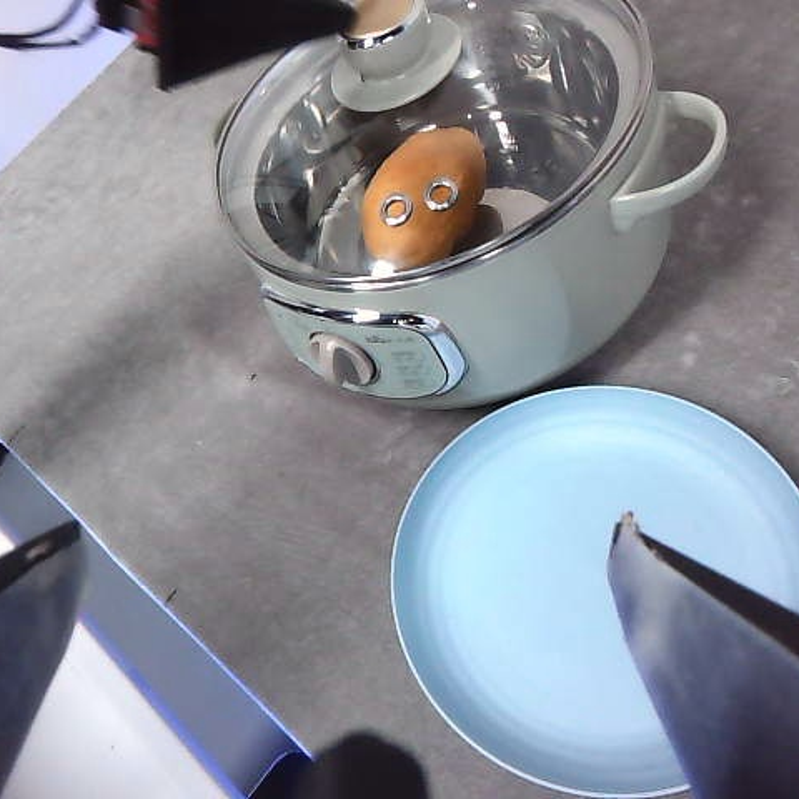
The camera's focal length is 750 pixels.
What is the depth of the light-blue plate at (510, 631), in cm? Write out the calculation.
Actual size: about 19.9 cm
Edge pixels: (463, 734), (732, 425)
Size in the image = sqrt((732 - 463)^2 + (734 - 425)^2) = 410 px
Distance = focal length * actual size / size in the image = 750 * 19.9 / 410 = 36.4 cm
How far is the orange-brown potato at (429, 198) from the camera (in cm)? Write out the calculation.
Actual size: about 6.7 cm
Edge pixels: (365, 198), (480, 198)
Size in the image = 480 - 365 = 115 px
Distance = focal length * actual size / size in the image = 750 * 6.7 / 115 = 43.7 cm
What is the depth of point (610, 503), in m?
0.395
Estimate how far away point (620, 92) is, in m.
0.362
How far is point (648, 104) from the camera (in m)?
0.347
